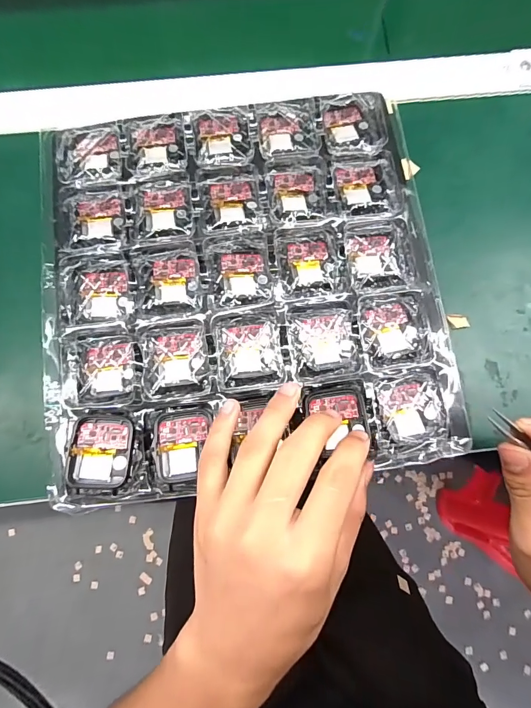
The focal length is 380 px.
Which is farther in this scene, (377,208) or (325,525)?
(377,208)

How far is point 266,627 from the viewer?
177 millimetres

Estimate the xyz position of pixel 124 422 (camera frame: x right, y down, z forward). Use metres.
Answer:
(-0.090, 0.044, 0.241)

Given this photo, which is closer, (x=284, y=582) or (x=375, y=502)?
(x=284, y=582)

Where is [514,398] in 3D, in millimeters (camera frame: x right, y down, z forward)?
(186, 34, 284)

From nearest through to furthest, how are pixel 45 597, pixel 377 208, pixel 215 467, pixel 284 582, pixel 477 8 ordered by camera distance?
1. pixel 284 582
2. pixel 215 467
3. pixel 377 208
4. pixel 477 8
5. pixel 45 597

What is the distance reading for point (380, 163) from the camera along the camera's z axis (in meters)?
0.283

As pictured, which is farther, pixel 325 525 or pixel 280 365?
pixel 280 365

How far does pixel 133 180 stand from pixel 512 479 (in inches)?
12.65

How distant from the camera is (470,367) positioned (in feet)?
0.952

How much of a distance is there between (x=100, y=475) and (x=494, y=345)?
29.5 centimetres

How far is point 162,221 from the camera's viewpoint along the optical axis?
0.285 meters

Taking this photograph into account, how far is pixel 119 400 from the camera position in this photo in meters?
0.252

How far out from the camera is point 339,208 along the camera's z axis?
275 mm

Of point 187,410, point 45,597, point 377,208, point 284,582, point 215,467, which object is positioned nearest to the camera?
point 284,582

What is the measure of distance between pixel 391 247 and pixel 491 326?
4.14 inches

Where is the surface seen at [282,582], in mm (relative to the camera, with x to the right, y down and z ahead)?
(8, 103, 170)

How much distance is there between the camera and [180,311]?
0.262 meters

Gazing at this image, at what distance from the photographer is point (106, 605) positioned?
2.880ft

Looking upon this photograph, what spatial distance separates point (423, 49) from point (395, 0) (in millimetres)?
121

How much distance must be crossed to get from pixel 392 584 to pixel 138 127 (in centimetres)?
49.2

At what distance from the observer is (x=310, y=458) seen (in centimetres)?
20.4

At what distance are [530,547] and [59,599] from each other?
40.30 inches
